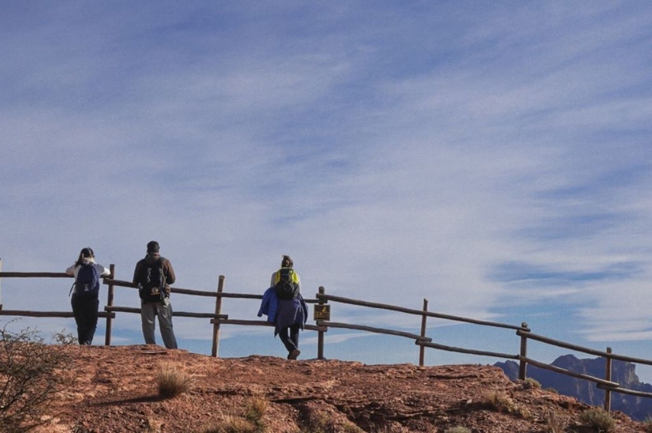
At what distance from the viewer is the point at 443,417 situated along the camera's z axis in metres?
13.6

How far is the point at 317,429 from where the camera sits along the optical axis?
12562 millimetres

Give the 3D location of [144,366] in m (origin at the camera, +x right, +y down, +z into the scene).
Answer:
(-3.16, 2.60, 14.60)

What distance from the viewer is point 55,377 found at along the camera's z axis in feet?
40.6

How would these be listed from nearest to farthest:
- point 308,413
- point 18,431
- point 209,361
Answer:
point 18,431
point 308,413
point 209,361

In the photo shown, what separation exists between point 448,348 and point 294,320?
426 centimetres

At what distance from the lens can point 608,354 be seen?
58.6 feet

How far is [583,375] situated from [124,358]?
9606mm

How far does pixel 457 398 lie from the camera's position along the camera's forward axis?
569 inches

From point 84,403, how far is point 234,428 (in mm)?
2528

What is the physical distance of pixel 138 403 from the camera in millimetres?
12750

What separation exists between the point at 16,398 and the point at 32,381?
13.0 inches

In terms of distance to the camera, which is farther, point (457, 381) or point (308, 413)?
point (457, 381)

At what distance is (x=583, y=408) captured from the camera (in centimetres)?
1529

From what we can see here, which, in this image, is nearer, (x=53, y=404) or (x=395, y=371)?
(x=53, y=404)

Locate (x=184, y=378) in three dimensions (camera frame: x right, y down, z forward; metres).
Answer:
(-2.22, 2.54, 13.16)

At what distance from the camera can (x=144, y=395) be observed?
1316cm

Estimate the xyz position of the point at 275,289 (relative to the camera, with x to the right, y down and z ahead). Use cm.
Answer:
(-104, 150, 1733)

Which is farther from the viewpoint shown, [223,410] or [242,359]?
[242,359]

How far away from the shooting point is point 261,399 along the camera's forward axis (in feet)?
43.1

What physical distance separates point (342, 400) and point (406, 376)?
262 centimetres

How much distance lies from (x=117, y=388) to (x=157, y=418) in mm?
1471

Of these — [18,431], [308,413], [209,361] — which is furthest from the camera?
[209,361]
